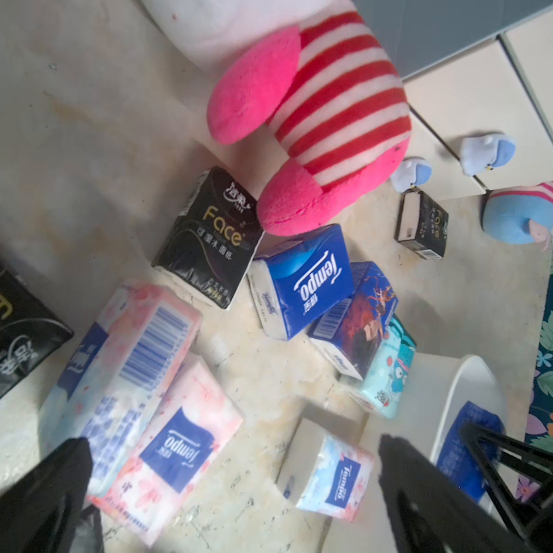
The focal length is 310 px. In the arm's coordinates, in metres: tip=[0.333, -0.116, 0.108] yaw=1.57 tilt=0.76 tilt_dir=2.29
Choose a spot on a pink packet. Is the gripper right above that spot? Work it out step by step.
Pink packet: pixel (180, 440)
Where the gripper would land: (161, 388)
Offset right in the image ≈ 0.009 m
Offset up in the image ≈ -0.025 m
Image right, in the arm's axes = (cos(yaw), sin(yaw)) = (cos(1.57), sin(1.57)) = (0.001, 1.000)
Image up, in the arm's axes = (-sin(yaw), cos(yaw)) = (-1.000, 0.001)
Move = offset right × image right + offset up × image up = 0.009 × (0.001, 1.000) + (-0.025) × (-1.000, 0.001) = (0.025, 0.009) m
New position = tip + move = (0.333, -0.116) + (0.025, 0.009) = (0.358, -0.107) m
Length of the move = √(0.025² + 0.009²) = 0.027 m
Lined up (within 0.02 m)? 0.027 ≥ 0.02, so no
